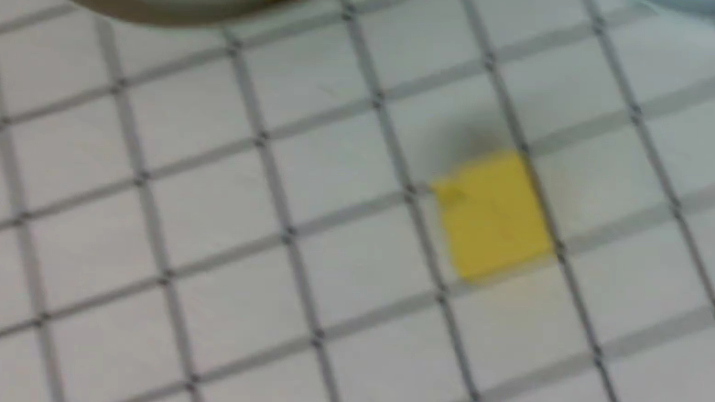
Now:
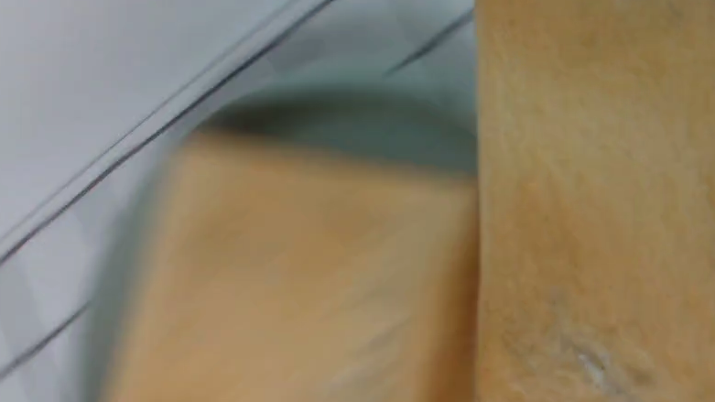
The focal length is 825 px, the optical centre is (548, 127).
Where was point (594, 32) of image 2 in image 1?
out of view
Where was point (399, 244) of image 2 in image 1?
out of view
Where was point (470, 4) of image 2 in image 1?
out of view
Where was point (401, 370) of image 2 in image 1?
out of view
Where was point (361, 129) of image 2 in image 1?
out of view
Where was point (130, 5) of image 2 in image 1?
out of view
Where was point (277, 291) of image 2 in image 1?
out of view
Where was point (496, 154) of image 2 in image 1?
out of view
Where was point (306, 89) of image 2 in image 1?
out of view
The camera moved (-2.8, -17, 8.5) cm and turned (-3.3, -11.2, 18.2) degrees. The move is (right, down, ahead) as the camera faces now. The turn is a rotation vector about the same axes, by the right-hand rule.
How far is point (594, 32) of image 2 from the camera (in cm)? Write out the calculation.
In image 1: out of view, so can't triangulate
Estimated depth ≈ 15.0 cm
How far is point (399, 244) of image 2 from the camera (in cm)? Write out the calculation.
In image 1: out of view, so can't triangulate
Estimated depth ≈ 25.5 cm
